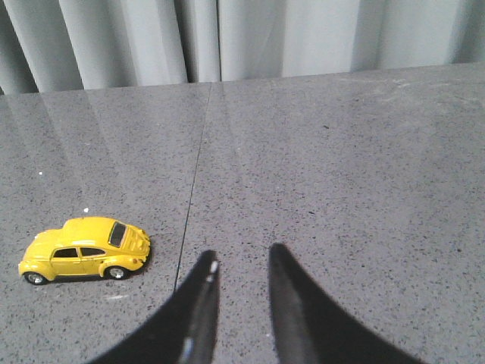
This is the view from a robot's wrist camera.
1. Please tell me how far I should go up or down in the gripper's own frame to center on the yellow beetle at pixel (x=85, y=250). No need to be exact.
Down: 9 cm.
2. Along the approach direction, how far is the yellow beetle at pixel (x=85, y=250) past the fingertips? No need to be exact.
16 cm.
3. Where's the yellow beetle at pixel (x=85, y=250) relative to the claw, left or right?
Left.
